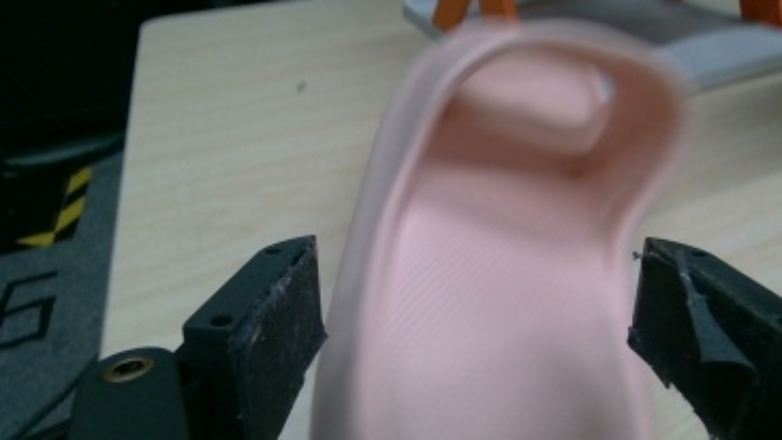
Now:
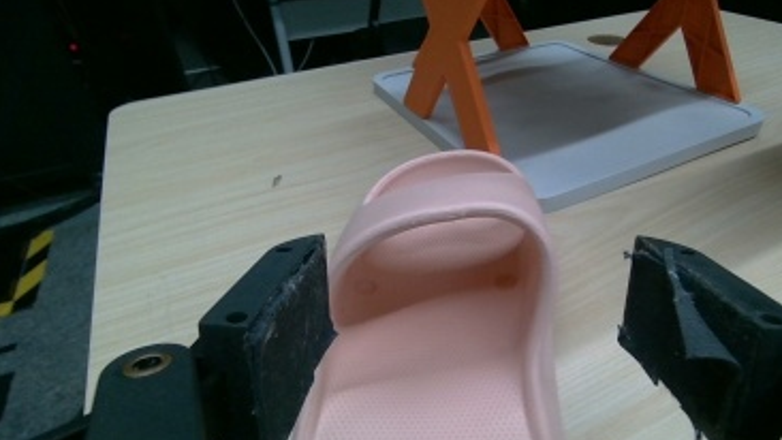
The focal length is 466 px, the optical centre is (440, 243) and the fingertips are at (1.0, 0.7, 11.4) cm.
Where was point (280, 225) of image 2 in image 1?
[307, 126]
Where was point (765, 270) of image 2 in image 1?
out of view
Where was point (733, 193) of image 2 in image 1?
[775, 113]
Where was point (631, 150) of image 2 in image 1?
[667, 68]
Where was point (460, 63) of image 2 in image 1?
out of view
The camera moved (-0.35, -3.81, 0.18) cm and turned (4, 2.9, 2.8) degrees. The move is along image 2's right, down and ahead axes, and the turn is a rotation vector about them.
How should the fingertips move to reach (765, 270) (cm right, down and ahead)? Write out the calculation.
In image 1: out of view, so can't triangulate
Estimated depth ≈ 24.8 cm
Right of the camera ≈ 17.5 cm
Down from the camera ≈ 1.4 cm
Offset = (right, down, depth) − fingertips = (17.5, 1.4, 24.8) − (1.0, 0.7, 11.4) = (16.5, 0.7, 13.4) cm
If I closed now, would that point be between the fingertips? no
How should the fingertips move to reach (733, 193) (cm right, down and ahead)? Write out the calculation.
In image 1: (775, 113)
Lens distortion: small
With the camera's turn undone = (775, 113) rotated by (-4, -2.9, -2.8) degrees = (730, 136)
Disparity in y = 136 − 193 = -57 px
Pixels from centre = 136 − 243 = -107 px
Depth = (focal length × move down − pixels from centre × move ahead) ÷ disparity = (466 × (-3.81) − (-107) × 0.18) ÷ (-57) = (-1775.46 − (-19.26)) ÷ (-57) = -1756.2 ÷ (-57) = 30.8 cm
Right of the camera ≈ 19.6 cm
Down from the camera ≈ -3.4 cm
Offset = (right, down, depth) − fingertips = (19.6, -3.4, 30.8) − (1.0, 0.7, 11.4) = (18.6, -4.1, 19.4) cm
If I closed now, would that point be between the fingertips? no
